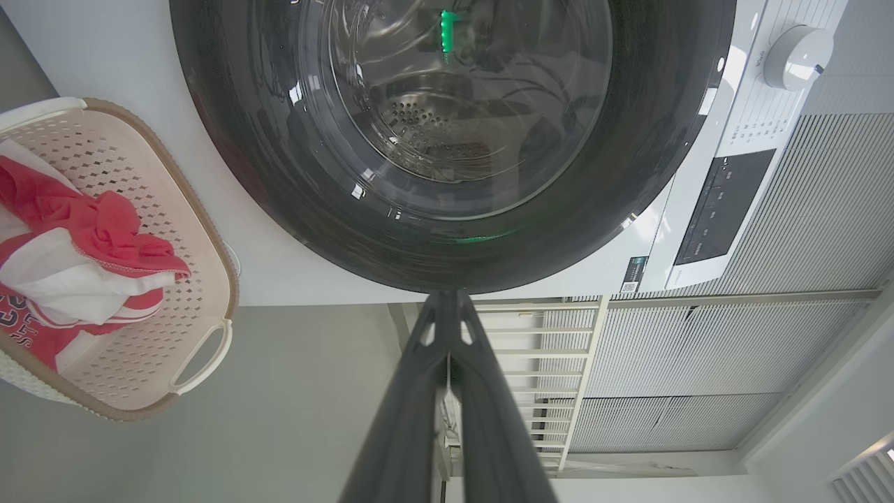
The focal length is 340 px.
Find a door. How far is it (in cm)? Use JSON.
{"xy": [629, 175], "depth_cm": 35.2}
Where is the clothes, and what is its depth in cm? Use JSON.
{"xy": [98, 230], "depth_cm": 26.2}
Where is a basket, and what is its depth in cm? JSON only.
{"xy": [209, 279], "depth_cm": 45.8}
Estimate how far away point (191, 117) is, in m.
0.369
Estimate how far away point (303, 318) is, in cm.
90.6
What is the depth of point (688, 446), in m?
2.428
